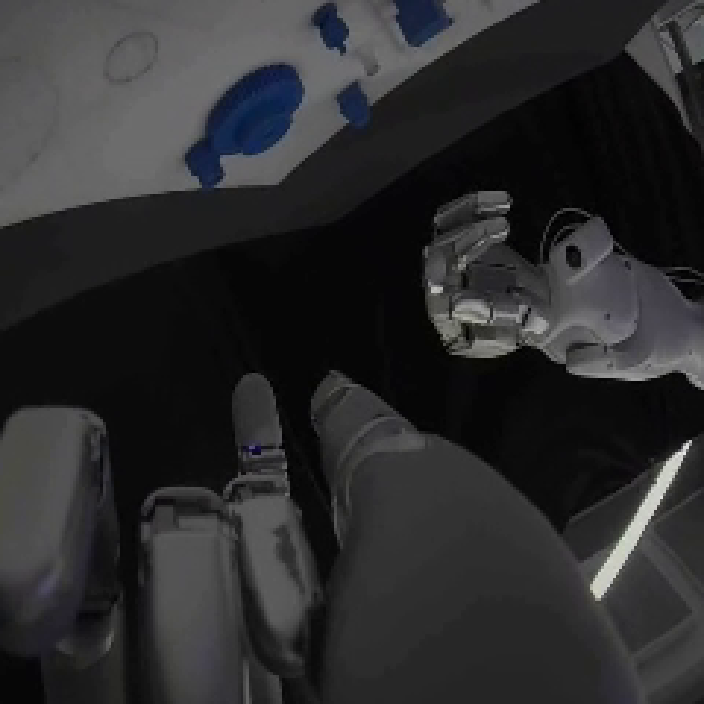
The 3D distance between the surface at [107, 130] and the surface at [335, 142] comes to 11 in.
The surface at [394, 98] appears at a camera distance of 15 in.
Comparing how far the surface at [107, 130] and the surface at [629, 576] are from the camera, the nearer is the surface at [107, 130].
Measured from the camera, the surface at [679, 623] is 62 in away.
